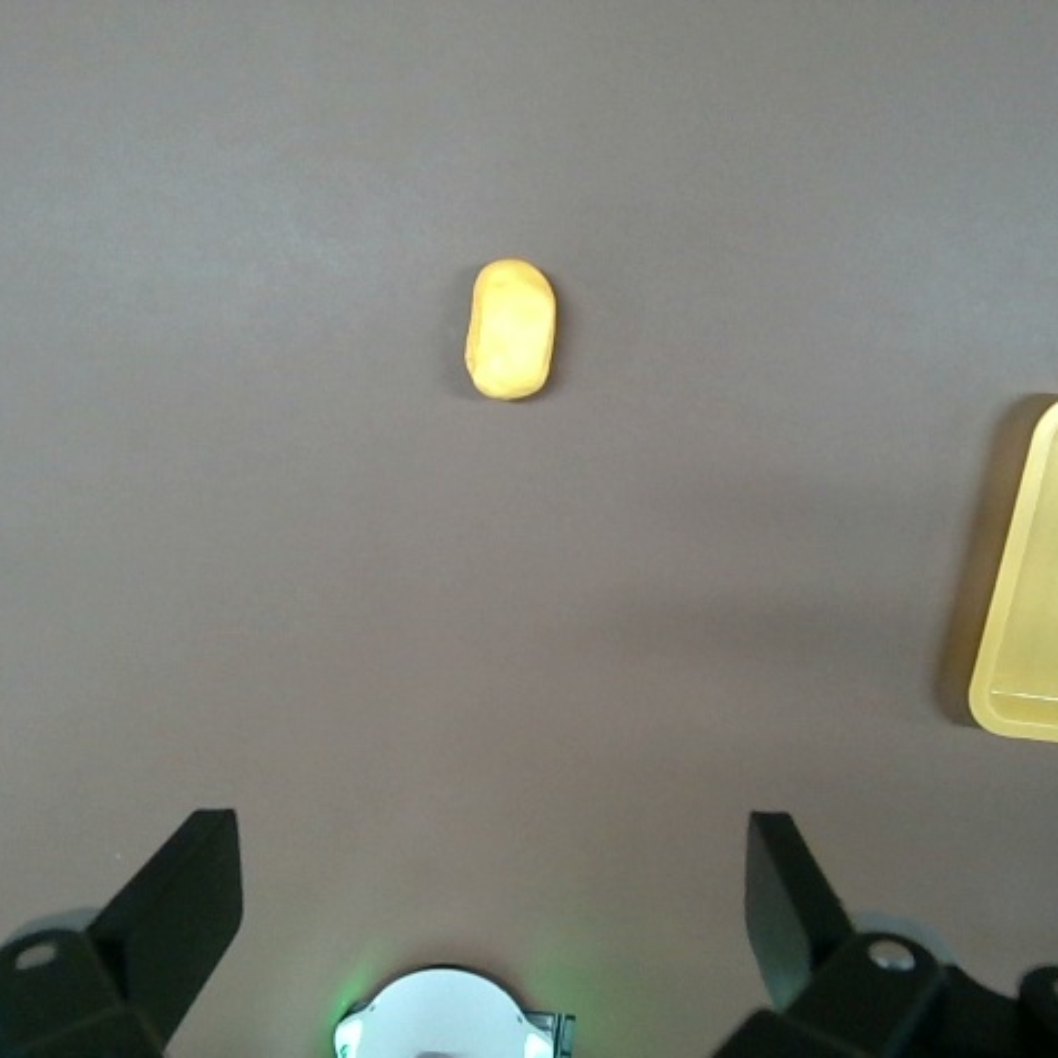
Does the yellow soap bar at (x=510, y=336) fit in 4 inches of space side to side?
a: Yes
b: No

a

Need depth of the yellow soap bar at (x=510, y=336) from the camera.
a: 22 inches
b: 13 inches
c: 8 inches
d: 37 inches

a

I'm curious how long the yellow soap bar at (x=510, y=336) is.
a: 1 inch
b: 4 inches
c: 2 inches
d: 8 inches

b

